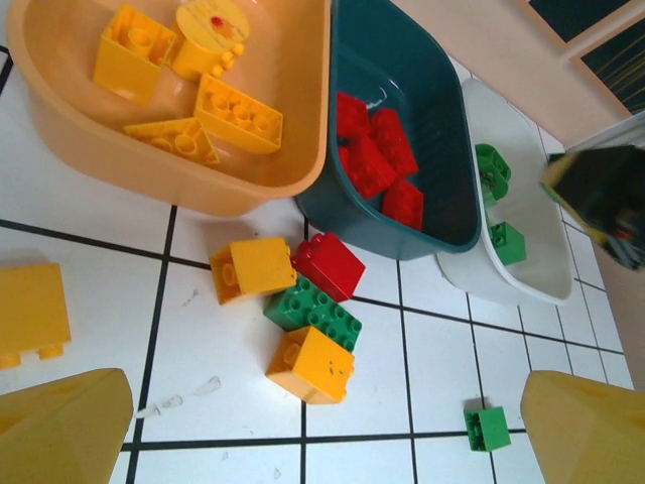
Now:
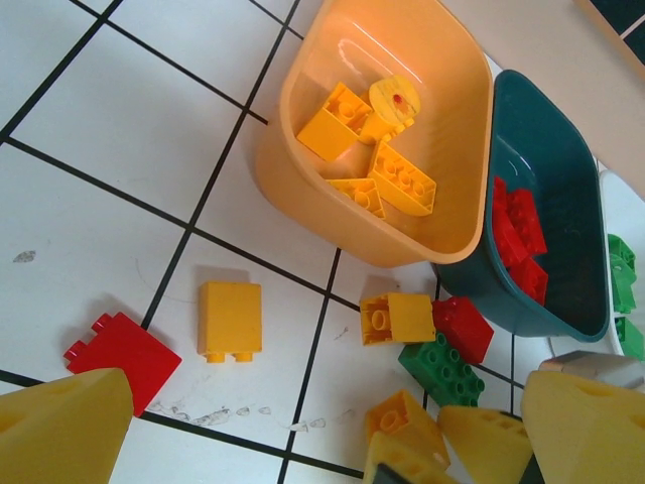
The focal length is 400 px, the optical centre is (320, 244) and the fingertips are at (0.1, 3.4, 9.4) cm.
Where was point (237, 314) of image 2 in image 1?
[28, 304]
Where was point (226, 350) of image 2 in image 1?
[20, 349]
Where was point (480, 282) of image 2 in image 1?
[340, 212]
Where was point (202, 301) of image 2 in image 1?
out of view
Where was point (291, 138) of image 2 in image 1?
[39, 81]
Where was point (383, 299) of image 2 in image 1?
[226, 252]
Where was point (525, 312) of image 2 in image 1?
[397, 234]
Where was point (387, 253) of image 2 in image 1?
[225, 201]
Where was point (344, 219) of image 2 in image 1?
[156, 170]
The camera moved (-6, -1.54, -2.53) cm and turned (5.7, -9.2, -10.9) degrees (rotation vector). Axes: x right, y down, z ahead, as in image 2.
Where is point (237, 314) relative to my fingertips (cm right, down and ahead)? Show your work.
Match in image 1: (28, 304)
Lens distortion: small
Without the rotation = (28, 304) rotated by (-5.7, 9.2, 10.9) degrees = (105, 291)
Disparity in x = 105 - 237 = -132 px
Pixels from centre = 105 - 320 = -215 px
Depth = (focal length × move right - pixels from centre × move ahead) / disparity = (400 × (-6) - (-215) × (-2.53)) / (-132) = (-2400 - 543.95) / (-132) = -2943.95 / (-132) = 22.3 cm
Right of the camera = (x - centre x) × depth / focal length = (237 - 320) × 22.3 / 400 = -4.6 cm
Down from the camera = (y - centre y) × depth / focal length = (314 - 244) × 22.3 / 400 = 3.9 cm
From the fingertips = (right, down, depth) - fingertips = (-4.6, 3.9, 22.3) - (0.1, 3.4, 9.4) = (-4.7, 0.5, 12.9) cm
Between the fingers? no
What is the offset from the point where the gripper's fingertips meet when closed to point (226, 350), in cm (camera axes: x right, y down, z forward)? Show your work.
Match in image 1: (20, 349)
Lens distortion: small
Without the rotation = (20, 349) rotated by (-5.7, 9.2, 10.9) degrees = (88, 330)
Disparity in x = 88 - 226 = -138 px
Pixels from centre = 88 - 320 = -232 px
Depth = (focal length × move right - pixels from centre × move ahead) / disparity = (400 × (-6) - (-232) × (-2.53)) / (-138) = (-2400 - 586.96) / (-138) = -2986.96 / (-138) = 21.6 cm
Right of the camera = (x - centre x) × depth / focal length = (226 - 320) × 21.6 / 400 = -5.1 cm
Down from the camera = (y - centre y) × depth / focal length = (350 - 244) × 21.6 / 400 = 5.7 cm
From the fingertips = (right, down, depth) - fingertips = (-5.1, 5.7, 21.6) - (0.1, 3.4, 9.4) = (-5.2, 2.3, 12.2) cm
Between the fingers? no
